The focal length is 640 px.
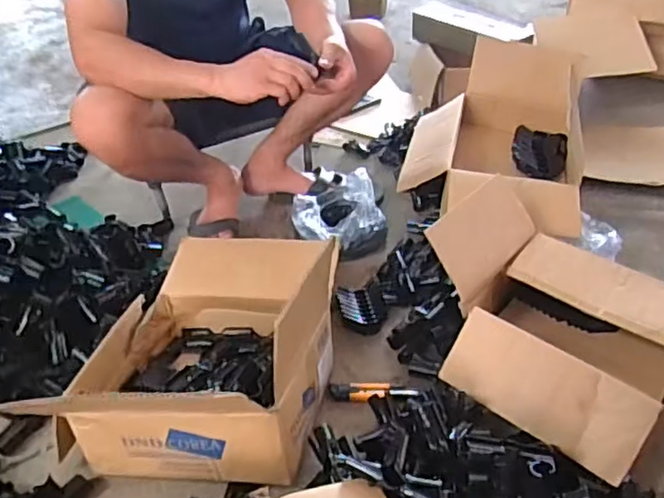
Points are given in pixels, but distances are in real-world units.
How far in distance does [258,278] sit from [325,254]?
242mm

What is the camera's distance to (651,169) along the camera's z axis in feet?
5.488

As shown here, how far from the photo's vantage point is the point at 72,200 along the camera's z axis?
5.401ft

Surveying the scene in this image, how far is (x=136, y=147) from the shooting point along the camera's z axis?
3.927 feet

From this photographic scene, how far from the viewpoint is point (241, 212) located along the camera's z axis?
1.527m

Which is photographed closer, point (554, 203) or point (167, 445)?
point (167, 445)

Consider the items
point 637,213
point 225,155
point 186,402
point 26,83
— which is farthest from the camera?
point 26,83

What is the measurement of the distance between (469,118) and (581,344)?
0.740 meters

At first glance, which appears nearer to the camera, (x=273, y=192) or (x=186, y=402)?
(x=186, y=402)

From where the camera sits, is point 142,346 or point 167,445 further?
point 142,346

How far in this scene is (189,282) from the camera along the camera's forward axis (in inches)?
46.98

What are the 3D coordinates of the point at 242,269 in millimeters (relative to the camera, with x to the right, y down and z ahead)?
(-166, 40, 1212)

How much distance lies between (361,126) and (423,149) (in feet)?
1.504

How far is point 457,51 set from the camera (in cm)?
204.1

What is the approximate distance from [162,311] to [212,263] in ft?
0.437

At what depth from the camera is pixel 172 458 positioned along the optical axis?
35.96 inches

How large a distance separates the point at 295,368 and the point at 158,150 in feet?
1.871

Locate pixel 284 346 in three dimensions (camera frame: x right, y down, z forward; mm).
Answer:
(-60, 128, 833)

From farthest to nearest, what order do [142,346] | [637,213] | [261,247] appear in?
[637,213]
[261,247]
[142,346]

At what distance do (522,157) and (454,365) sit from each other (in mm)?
733

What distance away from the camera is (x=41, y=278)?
46.66 inches

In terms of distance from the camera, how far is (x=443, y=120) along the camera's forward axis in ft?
5.050

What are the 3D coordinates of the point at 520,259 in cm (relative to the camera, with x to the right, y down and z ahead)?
(34.8, 2.0, 114.8)
